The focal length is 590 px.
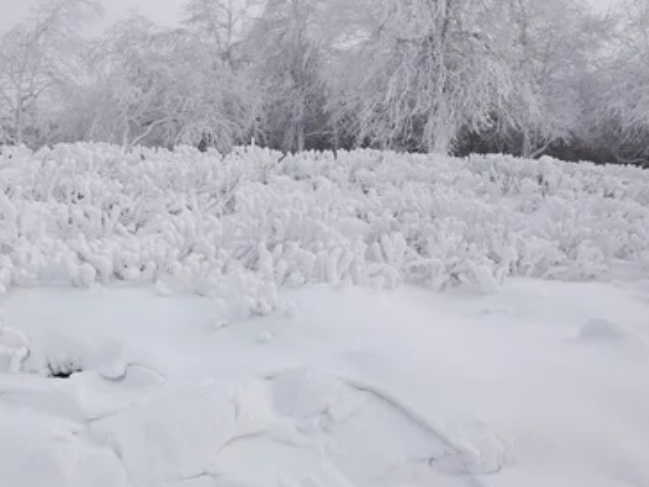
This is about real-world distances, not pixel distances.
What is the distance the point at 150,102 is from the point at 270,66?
4749mm

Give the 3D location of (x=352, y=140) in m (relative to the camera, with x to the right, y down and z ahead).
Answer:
(0.95, -3.79, 21.74)

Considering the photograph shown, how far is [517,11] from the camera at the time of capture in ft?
55.5

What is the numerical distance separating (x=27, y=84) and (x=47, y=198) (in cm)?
1881

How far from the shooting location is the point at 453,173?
733 cm

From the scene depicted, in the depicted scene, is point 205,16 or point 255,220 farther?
point 205,16

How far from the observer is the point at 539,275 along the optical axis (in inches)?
163

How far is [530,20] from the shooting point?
19.6m

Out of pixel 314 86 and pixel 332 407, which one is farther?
pixel 314 86

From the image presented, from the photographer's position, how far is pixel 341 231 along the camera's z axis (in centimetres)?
455

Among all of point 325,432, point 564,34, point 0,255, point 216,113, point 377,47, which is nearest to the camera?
point 325,432

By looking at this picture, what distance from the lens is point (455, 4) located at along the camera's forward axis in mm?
15939

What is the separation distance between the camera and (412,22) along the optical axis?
14987 mm

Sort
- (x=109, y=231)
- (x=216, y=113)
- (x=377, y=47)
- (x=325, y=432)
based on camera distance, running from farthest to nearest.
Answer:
(x=216, y=113) → (x=377, y=47) → (x=109, y=231) → (x=325, y=432)

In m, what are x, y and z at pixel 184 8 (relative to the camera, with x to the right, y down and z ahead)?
(-5.58, -9.33, 22.75)

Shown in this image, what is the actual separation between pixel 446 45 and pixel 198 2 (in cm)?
1151

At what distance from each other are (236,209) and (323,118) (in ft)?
59.7

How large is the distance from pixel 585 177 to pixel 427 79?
8478 mm

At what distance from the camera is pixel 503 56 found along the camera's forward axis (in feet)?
53.2

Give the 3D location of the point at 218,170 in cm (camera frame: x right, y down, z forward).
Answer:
(-114, -78, 614)

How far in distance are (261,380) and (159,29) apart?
863 inches

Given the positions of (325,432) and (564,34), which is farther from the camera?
(564,34)

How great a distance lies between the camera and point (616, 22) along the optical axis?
84.5 ft
